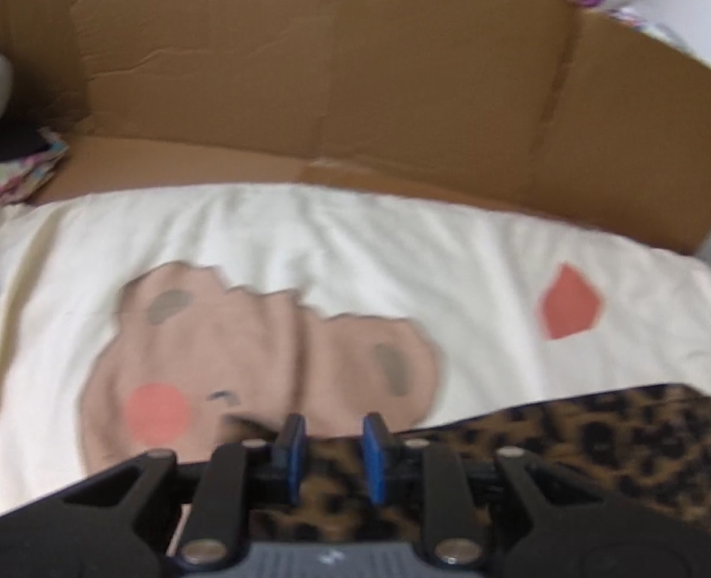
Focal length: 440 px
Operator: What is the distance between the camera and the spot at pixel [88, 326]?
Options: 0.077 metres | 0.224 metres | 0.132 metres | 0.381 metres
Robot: 0.224 metres
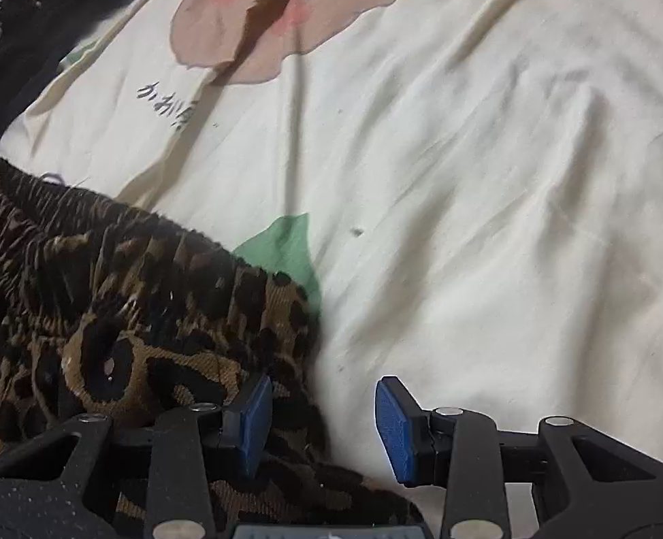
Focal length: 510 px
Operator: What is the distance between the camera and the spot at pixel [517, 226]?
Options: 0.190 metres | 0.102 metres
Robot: 0.190 metres
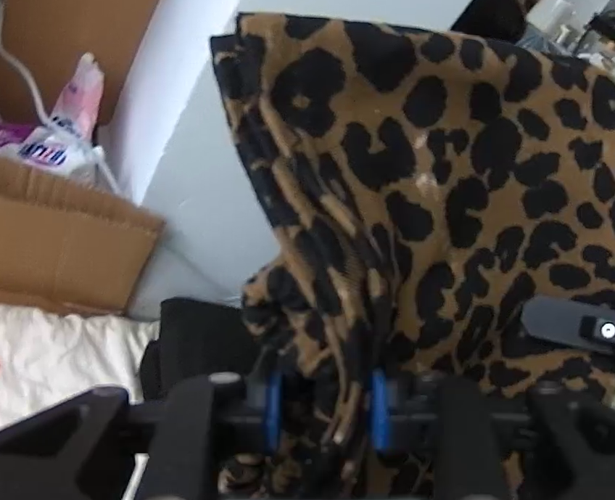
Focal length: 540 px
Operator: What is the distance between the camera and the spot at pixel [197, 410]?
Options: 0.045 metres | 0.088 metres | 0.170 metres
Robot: 0.088 metres
